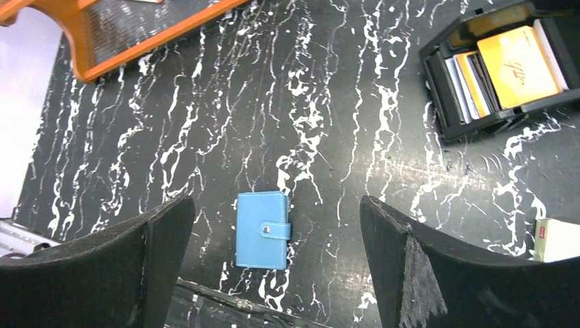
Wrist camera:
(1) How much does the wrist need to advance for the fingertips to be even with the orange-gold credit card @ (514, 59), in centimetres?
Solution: 21.7
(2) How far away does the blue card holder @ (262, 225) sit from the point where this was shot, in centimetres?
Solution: 40.9
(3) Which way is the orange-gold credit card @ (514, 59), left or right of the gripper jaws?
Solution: right
